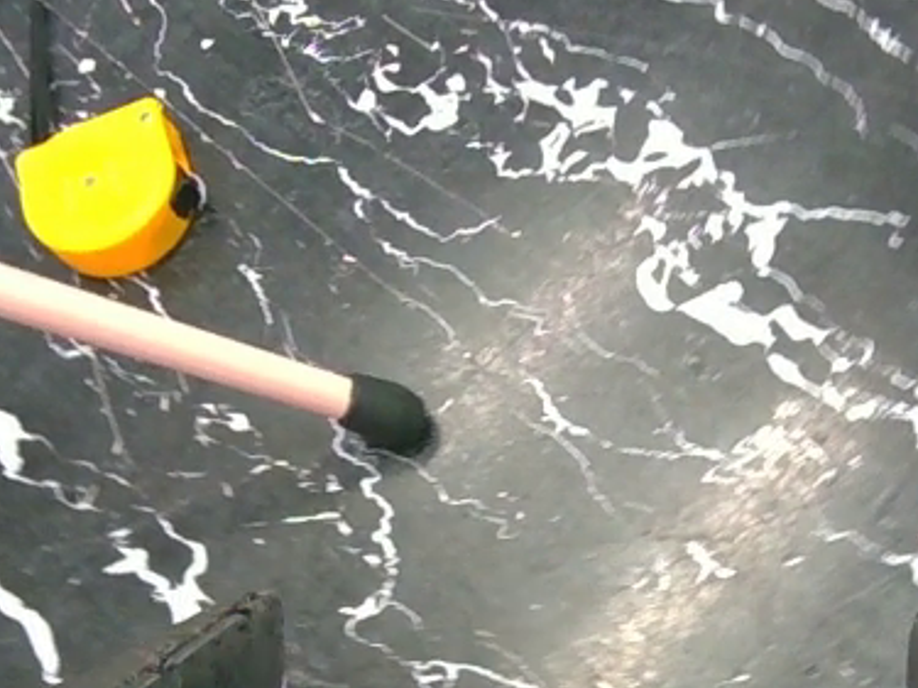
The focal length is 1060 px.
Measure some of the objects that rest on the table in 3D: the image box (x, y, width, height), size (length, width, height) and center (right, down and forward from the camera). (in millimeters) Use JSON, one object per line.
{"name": "black round object", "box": [340, 375, 96, 83], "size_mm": [20, 18, 25], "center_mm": [-21, 24, 342]}
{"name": "yellow tape measure", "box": [15, 2, 188, 277], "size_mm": [90, 60, 20], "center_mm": [-128, -59, 415]}

